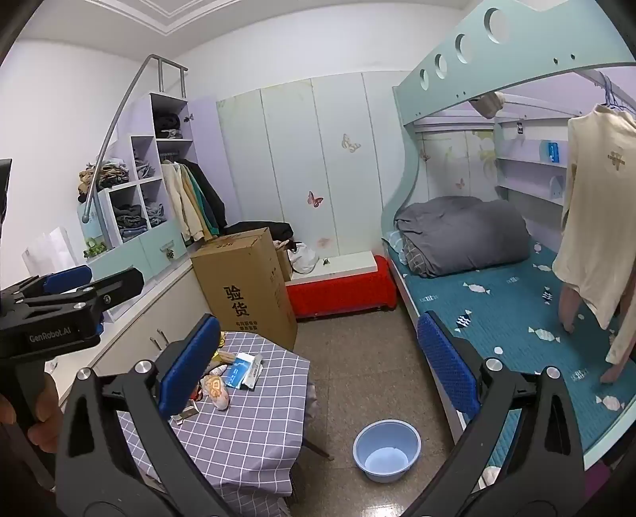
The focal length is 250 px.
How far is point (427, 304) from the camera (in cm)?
112.5
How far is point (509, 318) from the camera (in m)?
0.825
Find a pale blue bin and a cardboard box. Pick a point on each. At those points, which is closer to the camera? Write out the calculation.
Pale blue bin: pixel (387, 448), depth ≈ 76.6 cm
Cardboard box: pixel (283, 259), depth ≈ 174.7 cm
Comparison: 76.6 < 174.7
Answer: pale blue bin
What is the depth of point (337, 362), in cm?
141.7
